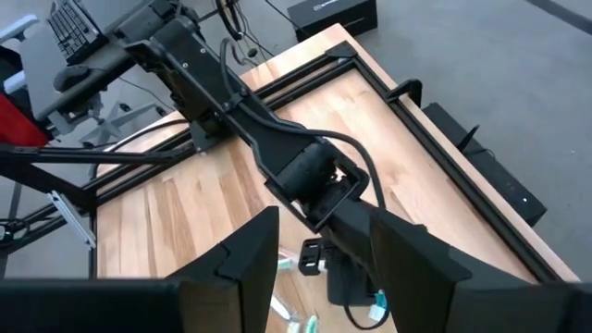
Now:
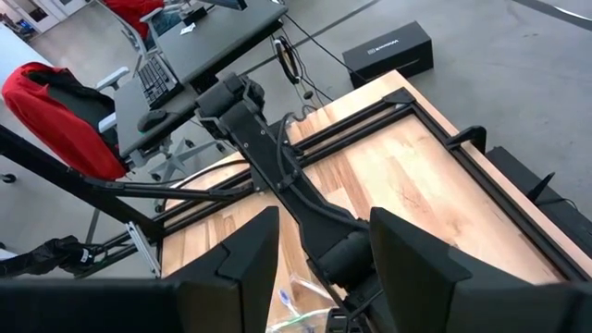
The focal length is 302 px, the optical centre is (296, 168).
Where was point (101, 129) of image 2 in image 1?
[8, 90]
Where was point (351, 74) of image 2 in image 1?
[297, 31]
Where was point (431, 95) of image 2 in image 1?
[376, 54]
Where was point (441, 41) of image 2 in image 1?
[385, 1]
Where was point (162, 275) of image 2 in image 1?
[98, 246]
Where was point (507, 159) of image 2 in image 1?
[440, 114]
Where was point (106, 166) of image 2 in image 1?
[22, 133]
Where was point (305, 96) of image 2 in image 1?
[249, 54]
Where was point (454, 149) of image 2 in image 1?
[393, 102]
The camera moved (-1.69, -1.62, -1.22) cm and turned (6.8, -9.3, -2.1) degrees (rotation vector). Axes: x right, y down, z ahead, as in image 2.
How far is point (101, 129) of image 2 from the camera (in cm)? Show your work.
In image 1: (8, 90)
Lens distortion: small
With the camera's turn undone = (8, 90) rotated by (-6.8, 9.3, 2.1) degrees = (97, 126)
Shift in x = 97 − 101 = -4 px, too small to triangulate
Depth by eye ≈ 159.7 cm
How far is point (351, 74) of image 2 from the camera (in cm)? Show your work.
In image 1: (297, 31)
Lens distortion: small
With the camera's turn undone = (297, 31) rotated by (-6.8, 9.3, 2.1) degrees = (350, 72)
Shift in y = 72 − 74 = -2 px, too small to triangulate
Depth by eye ≈ 201.0 cm
